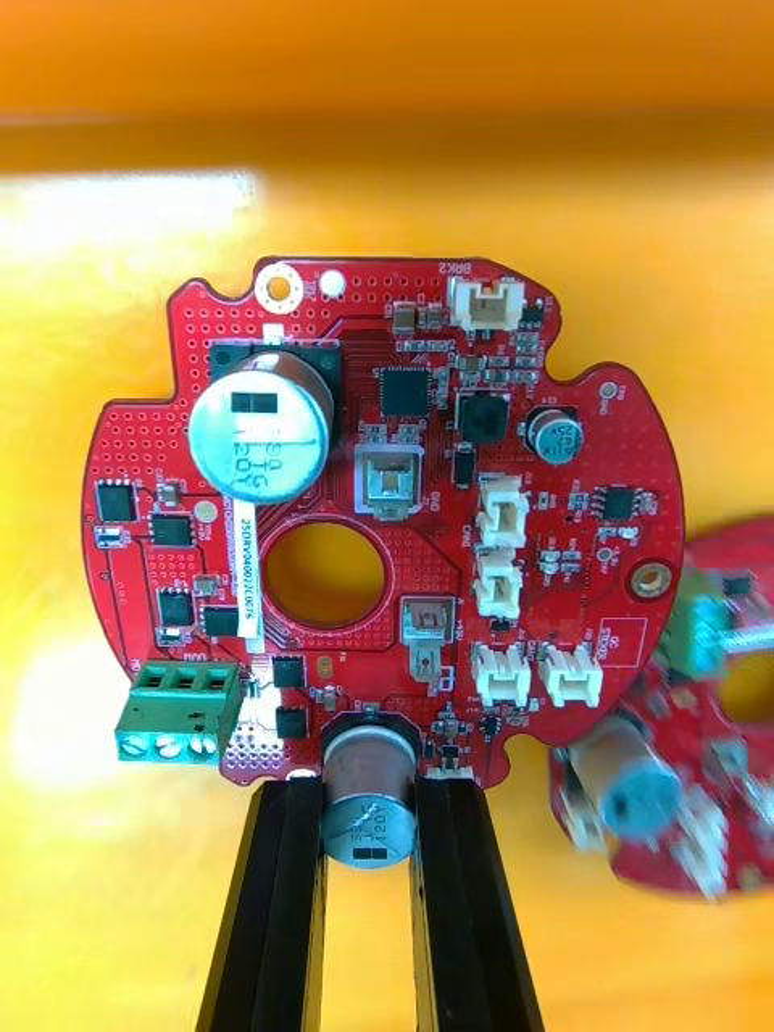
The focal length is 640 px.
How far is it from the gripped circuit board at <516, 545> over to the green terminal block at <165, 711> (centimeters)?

~6.0 centimeters.

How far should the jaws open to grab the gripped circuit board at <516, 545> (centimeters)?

~9.5 centimeters.

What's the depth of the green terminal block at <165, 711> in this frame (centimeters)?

~9.9 centimeters.

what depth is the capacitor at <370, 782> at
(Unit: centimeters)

~9.9 centimeters.

